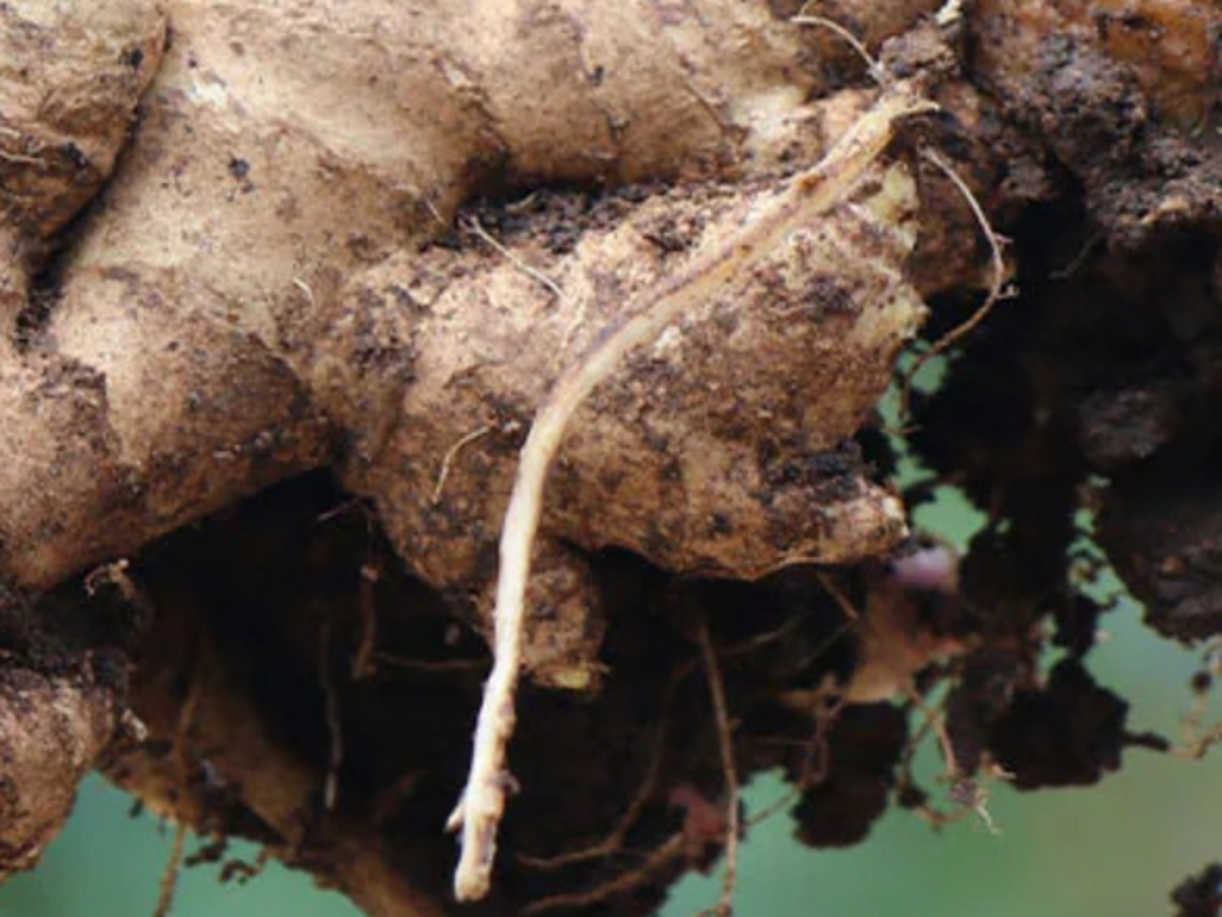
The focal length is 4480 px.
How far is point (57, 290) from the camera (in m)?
0.175
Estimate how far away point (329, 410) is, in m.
0.174
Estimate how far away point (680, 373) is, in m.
0.168
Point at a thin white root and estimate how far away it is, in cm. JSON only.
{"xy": [572, 406], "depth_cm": 16.7}
